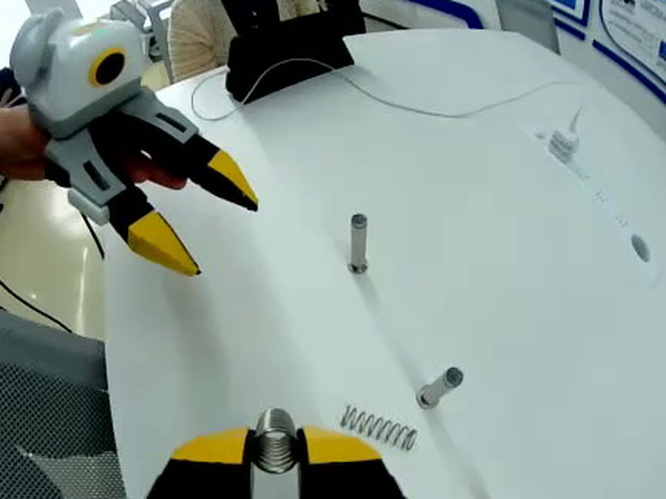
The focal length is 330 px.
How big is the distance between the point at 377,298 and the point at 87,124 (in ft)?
0.813

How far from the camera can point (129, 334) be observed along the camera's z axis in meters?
0.239

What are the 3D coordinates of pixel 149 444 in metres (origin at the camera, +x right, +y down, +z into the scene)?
(-0.133, 0.147, 0.183)

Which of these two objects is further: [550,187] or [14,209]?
[14,209]

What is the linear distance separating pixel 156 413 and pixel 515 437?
273 mm

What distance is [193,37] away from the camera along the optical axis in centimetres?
66.0

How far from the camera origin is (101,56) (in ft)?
0.402

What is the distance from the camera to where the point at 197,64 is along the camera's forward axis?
708 millimetres

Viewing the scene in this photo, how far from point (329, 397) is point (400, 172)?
9.47 inches

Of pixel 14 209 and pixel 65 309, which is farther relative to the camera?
pixel 14 209

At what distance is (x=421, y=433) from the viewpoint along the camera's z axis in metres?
0.193

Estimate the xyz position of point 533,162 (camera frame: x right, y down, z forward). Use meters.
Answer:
(0.266, -0.115, 0.357)

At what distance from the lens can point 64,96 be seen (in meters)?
0.120

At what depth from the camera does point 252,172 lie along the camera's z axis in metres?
0.356

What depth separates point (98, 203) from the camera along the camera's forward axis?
0.489ft

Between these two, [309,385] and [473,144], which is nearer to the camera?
[309,385]

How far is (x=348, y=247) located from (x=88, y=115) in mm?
229

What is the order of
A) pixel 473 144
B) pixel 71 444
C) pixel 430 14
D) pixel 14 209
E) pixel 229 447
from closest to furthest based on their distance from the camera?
pixel 229 447, pixel 71 444, pixel 473 144, pixel 14 209, pixel 430 14

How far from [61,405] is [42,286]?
1.709m

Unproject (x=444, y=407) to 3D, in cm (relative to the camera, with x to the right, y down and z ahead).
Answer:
(8.3, 10.8, 20.2)

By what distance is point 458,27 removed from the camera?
6.999 feet

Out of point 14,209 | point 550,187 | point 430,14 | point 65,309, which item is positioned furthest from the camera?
point 430,14

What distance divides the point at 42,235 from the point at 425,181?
2.249 meters
